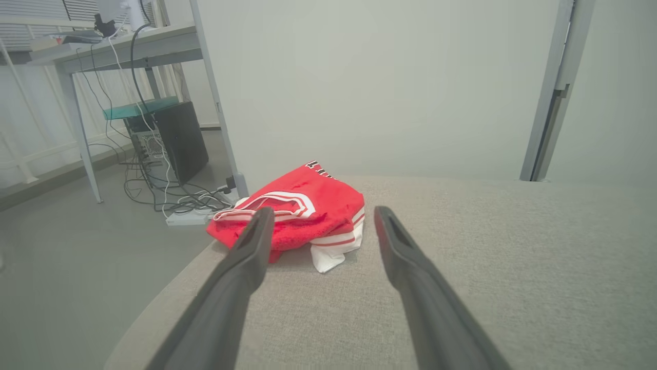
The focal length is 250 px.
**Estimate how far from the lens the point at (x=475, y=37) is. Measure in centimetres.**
approximately 62.1 centimeters

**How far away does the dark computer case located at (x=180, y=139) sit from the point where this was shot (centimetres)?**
approximately 156.1 centimeters

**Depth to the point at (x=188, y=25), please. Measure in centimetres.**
approximately 75.6 centimeters

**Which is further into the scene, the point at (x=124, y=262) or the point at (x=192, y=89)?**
the point at (x=192, y=89)

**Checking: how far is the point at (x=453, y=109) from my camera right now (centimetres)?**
approximately 70.6 centimeters

